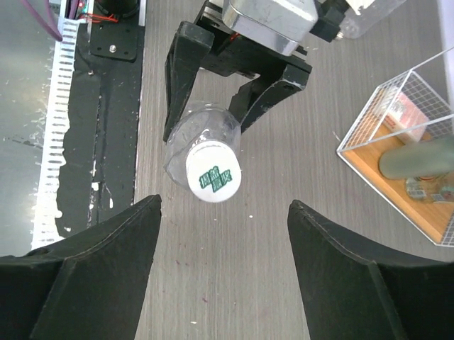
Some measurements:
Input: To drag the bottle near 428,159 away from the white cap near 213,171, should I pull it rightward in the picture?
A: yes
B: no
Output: A
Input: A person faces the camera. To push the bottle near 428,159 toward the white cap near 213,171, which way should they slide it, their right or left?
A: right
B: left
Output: A
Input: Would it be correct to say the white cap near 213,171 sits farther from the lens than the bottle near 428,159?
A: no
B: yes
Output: A
